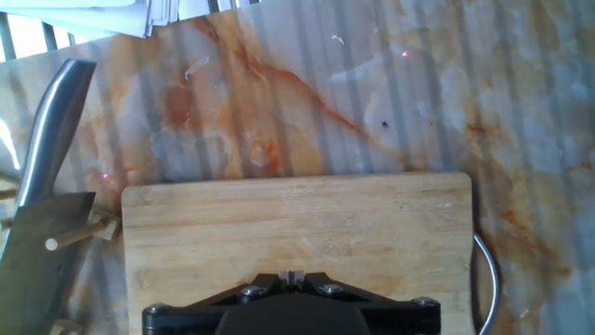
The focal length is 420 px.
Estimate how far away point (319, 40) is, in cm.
41.7
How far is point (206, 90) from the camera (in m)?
0.413
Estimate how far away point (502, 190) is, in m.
0.429
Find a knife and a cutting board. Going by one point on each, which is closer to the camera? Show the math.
Knife: at (35, 269), depth ≈ 35.1 cm
Cutting board: at (376, 228), depth ≈ 40.7 cm
Comparison: 35.1 < 40.7
Closer to the camera: knife
